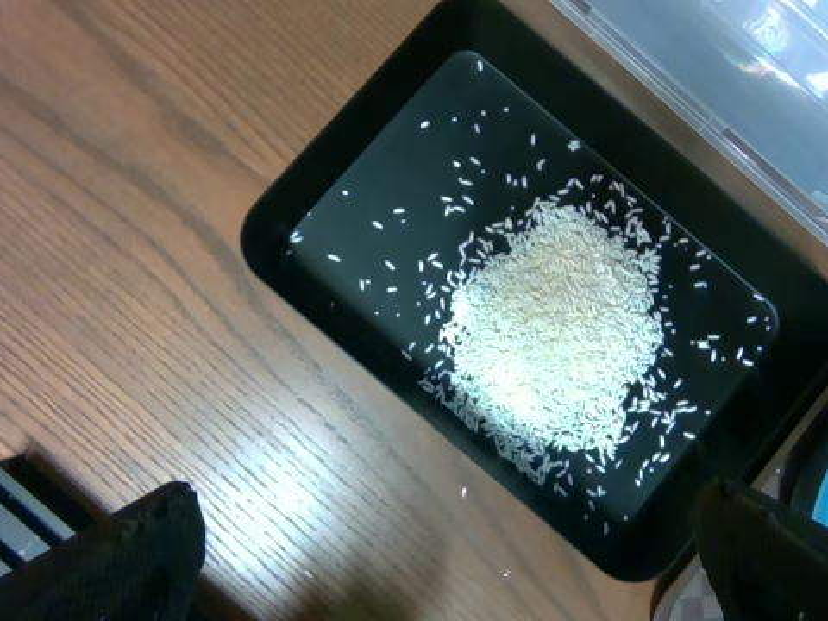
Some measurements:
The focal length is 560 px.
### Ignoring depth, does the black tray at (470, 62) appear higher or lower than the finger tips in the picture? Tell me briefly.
The black tray at (470, 62) is higher in the picture.

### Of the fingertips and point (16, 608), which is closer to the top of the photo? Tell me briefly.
The fingertips are closer to the top edge than point (16, 608).

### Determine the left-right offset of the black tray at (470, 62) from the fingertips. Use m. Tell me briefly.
Something like 0.014 meters right.

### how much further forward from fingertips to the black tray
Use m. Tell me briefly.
Something like 0.281 meters.

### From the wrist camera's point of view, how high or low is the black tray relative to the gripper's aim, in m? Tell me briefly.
Looks like 0.059 meters up.

